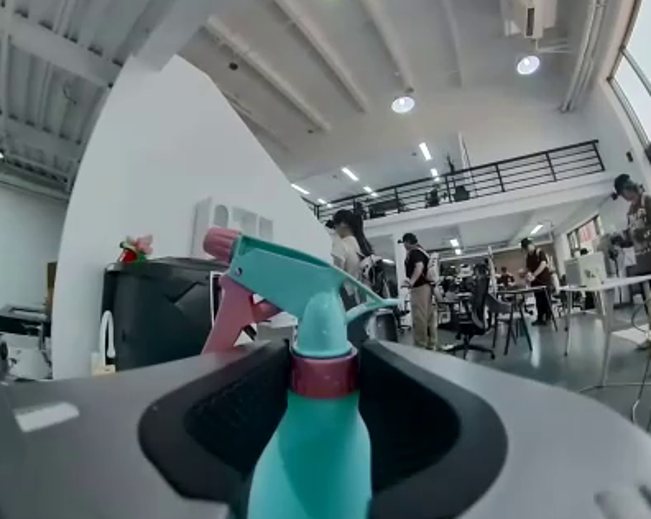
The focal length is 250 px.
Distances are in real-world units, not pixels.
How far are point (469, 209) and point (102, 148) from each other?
5548 mm

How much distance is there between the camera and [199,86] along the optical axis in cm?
229.7

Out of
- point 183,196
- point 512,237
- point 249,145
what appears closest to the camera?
point 183,196

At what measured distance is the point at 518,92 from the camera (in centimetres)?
398.2

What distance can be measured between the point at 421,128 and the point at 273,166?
4.07 meters

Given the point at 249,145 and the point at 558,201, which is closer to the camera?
the point at 249,145

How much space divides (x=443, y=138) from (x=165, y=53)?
19.585 ft

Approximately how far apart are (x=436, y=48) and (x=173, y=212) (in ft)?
18.55

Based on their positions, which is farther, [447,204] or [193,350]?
[447,204]

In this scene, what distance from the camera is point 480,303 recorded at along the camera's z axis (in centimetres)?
245.8

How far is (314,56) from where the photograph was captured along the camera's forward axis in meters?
4.22

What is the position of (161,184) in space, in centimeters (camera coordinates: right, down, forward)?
(-149.2, -63.7, 194.5)

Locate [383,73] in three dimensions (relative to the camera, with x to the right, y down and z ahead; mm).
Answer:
(1354, -4221, 4614)

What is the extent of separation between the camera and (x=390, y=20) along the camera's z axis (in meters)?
3.28

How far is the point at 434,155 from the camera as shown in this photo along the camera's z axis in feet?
19.12

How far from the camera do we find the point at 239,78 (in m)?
4.40

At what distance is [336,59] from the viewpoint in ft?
13.94

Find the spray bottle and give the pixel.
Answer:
[303,485]
